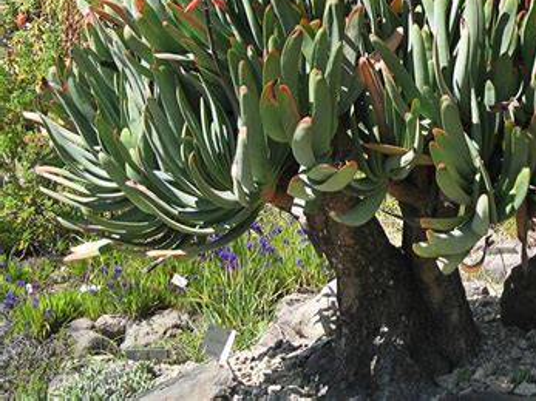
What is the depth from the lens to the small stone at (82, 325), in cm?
572.7
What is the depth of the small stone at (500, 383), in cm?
402.7
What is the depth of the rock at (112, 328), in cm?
572.3
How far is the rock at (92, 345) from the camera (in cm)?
549.6
